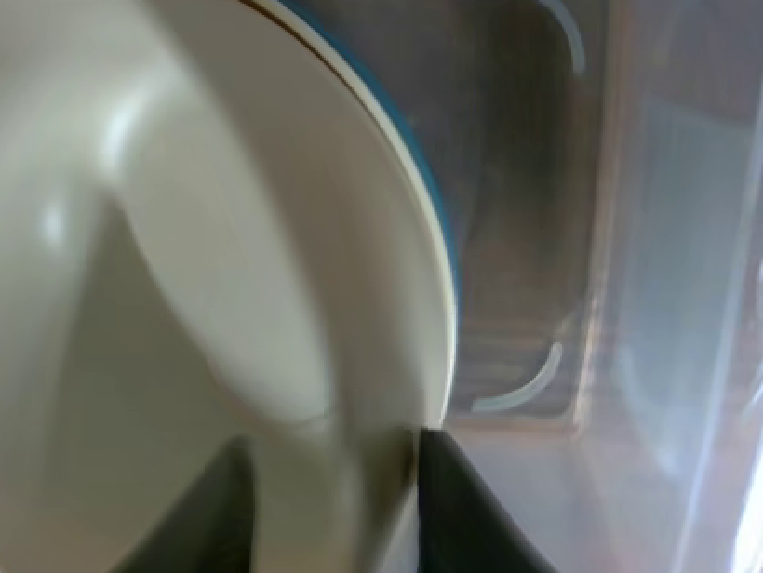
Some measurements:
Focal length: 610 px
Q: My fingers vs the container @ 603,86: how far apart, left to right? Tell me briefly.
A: Estimate: 8.4 cm to the right.
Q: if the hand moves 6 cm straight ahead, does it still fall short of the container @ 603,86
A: Yes
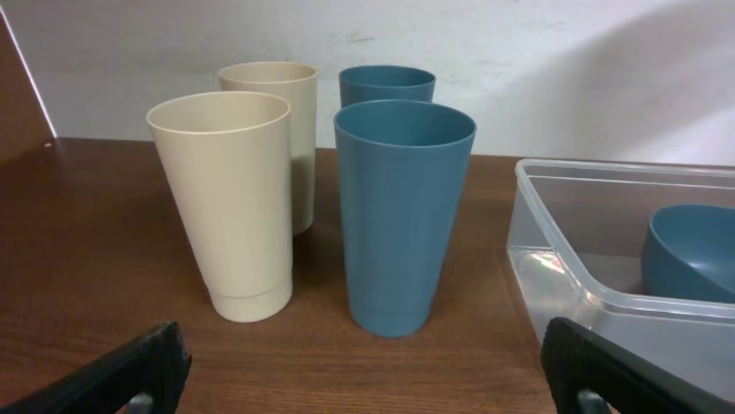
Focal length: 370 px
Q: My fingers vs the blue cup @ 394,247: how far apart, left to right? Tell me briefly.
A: Estimate: 1.7 cm to the right.
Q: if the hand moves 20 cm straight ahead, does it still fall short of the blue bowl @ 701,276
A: No
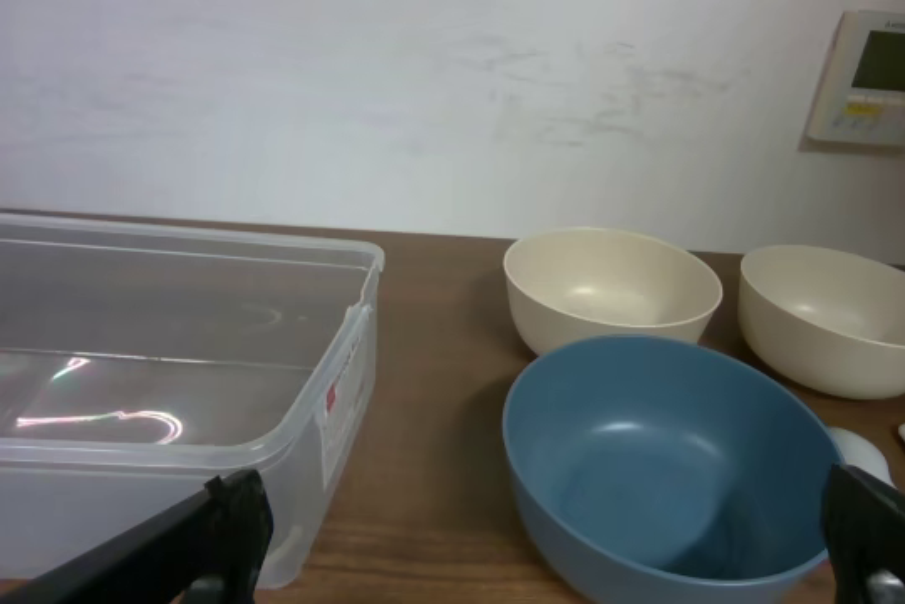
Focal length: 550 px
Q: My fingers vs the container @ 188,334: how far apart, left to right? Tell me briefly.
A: Estimate: 23.7 cm to the left.
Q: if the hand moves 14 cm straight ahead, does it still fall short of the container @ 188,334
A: Yes
